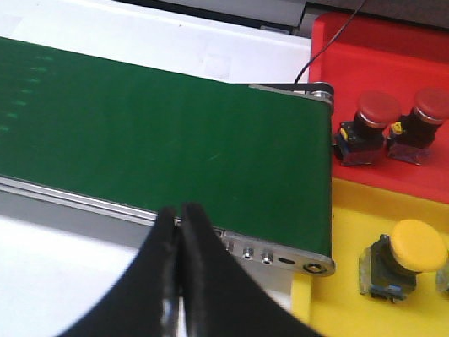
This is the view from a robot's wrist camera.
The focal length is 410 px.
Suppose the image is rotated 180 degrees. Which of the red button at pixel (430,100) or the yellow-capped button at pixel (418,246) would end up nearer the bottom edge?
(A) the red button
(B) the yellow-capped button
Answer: (A) the red button
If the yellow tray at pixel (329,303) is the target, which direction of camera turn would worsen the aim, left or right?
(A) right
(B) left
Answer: (B) left
